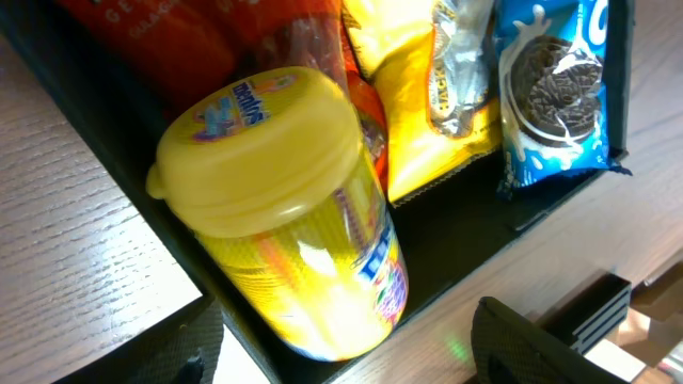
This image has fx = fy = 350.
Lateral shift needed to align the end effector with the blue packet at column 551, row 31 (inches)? Should be 3.0 in right.
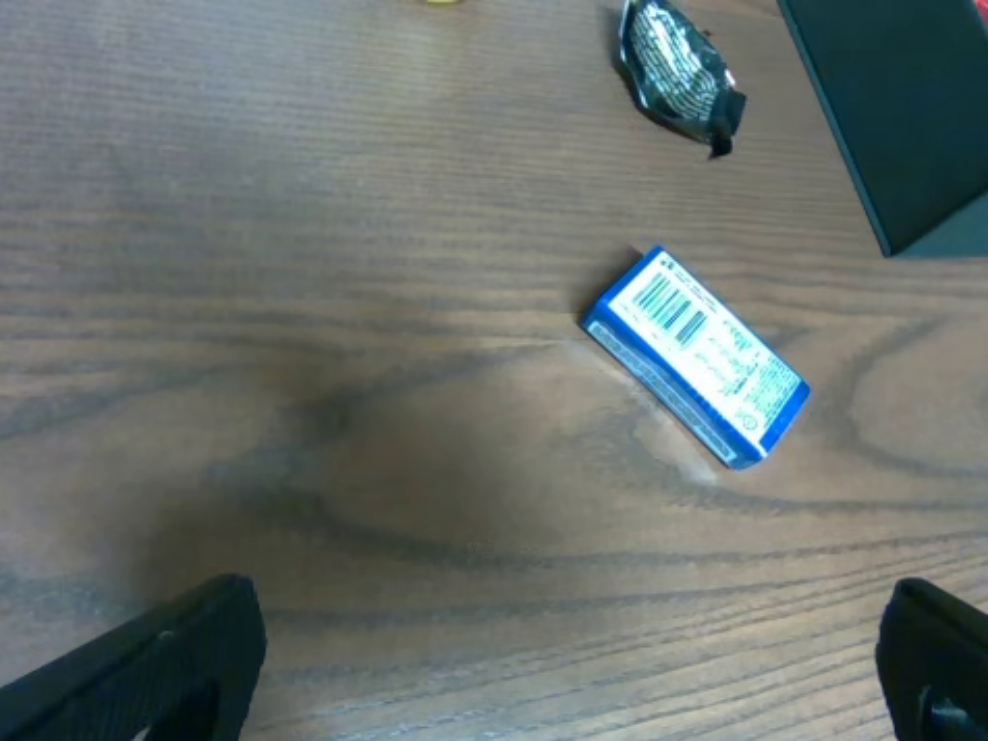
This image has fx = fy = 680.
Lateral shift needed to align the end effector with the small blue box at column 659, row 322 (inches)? Should be 1.2 in right.
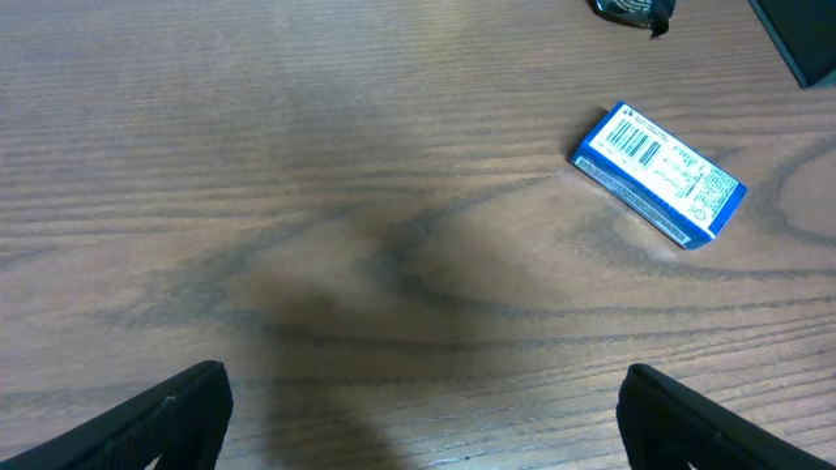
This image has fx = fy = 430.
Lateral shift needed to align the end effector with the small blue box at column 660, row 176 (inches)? Should be 4.6 in right.
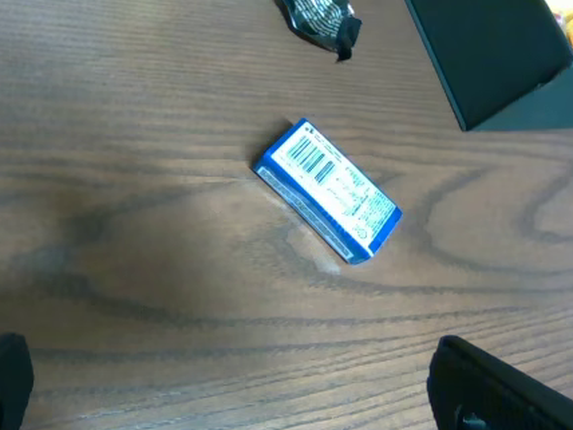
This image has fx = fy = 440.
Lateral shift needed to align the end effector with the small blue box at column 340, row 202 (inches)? Should be 2.3 in right.
